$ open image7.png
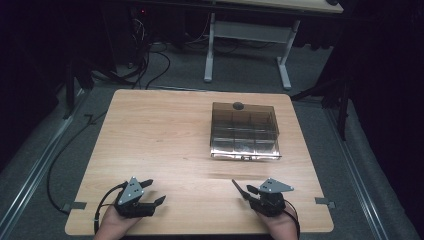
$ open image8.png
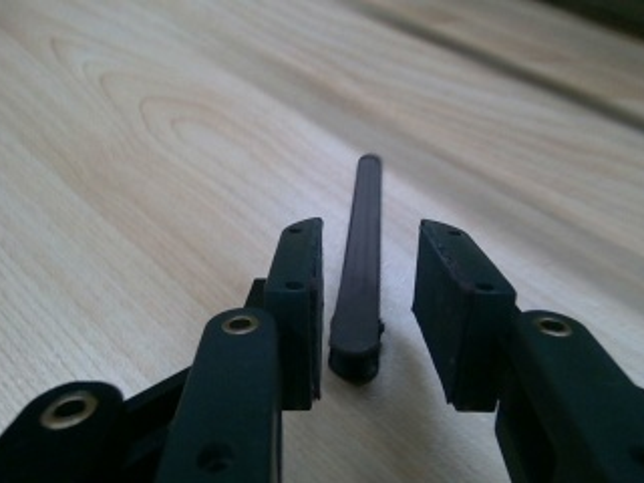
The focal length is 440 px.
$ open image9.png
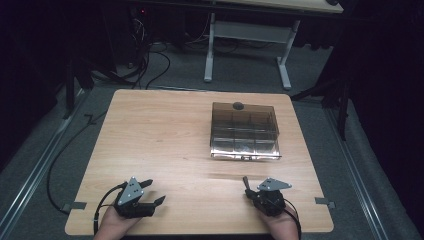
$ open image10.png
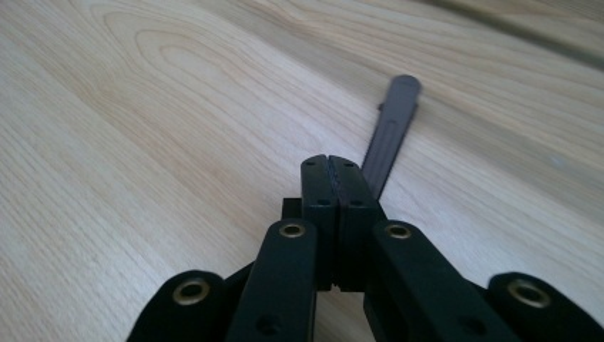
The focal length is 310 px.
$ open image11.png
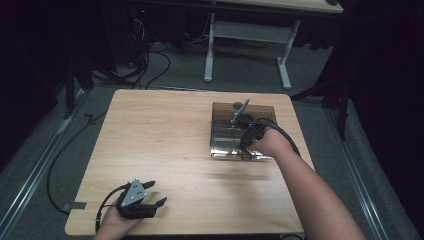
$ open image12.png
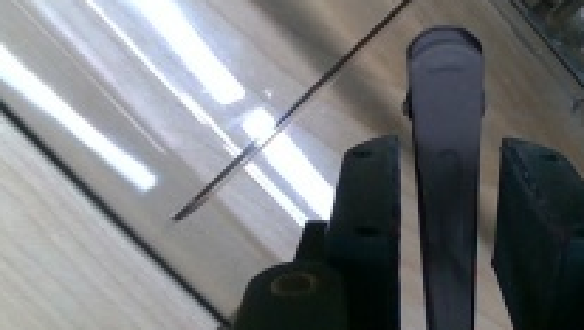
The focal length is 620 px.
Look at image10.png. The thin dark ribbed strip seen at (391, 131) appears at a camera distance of 4.8 in.
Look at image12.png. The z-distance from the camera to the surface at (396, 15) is 6.9 in.
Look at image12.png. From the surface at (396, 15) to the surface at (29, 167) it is 4.7 in.
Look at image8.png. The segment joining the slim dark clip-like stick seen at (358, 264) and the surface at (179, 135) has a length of 3.8 in.
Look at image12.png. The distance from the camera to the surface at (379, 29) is 6.9 in.
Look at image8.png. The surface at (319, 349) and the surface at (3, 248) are 4.9 in apart.
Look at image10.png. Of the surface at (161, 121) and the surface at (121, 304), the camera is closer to the surface at (121, 304).
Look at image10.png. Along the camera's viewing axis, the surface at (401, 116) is 4.9 in out.
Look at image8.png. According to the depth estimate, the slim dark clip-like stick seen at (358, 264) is 4.5 in from the camera.
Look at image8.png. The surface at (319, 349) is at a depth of 3.2 in.
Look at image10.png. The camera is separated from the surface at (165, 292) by 2.2 in.
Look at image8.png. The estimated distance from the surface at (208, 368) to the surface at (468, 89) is 6.1 in.
